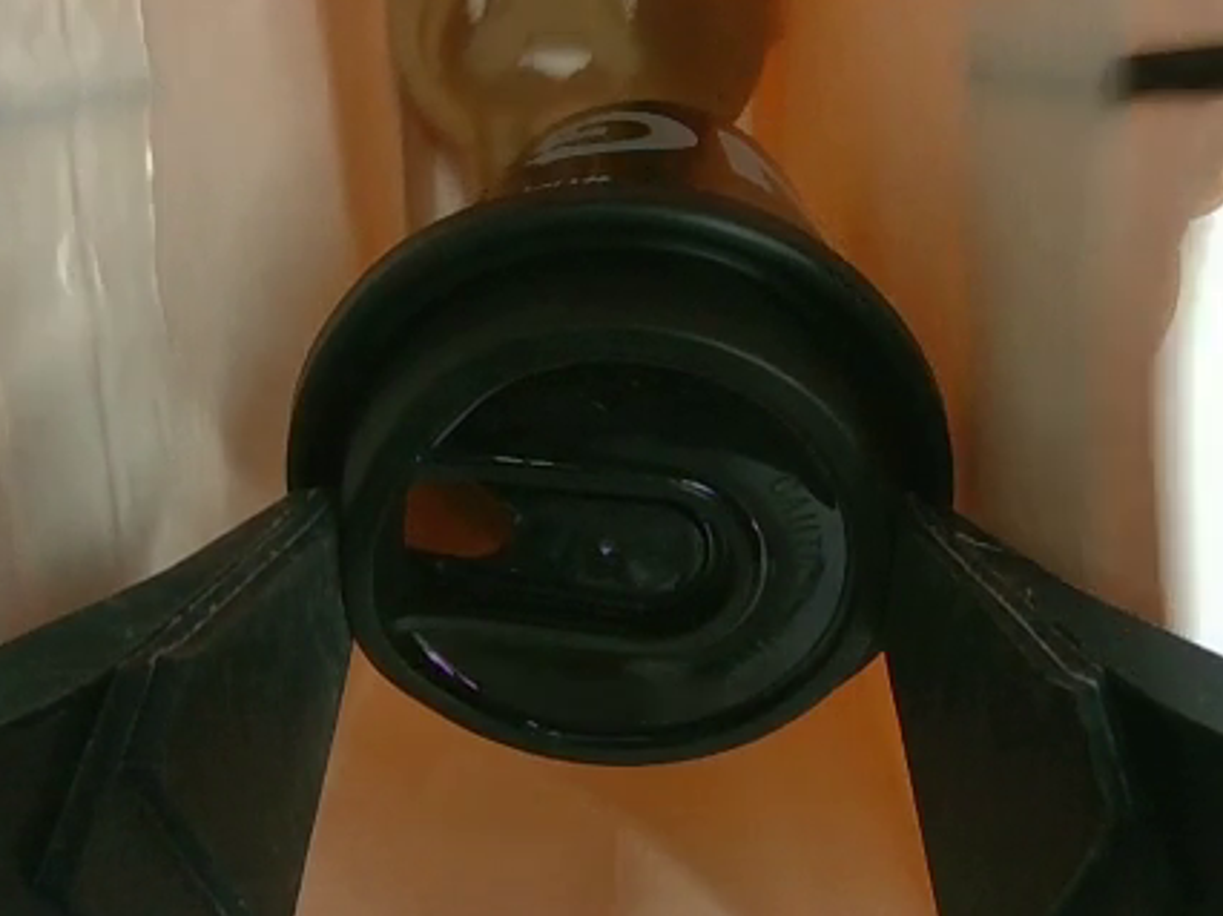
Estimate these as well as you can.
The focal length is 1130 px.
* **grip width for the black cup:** 7.7 cm.
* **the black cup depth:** 13.4 cm.
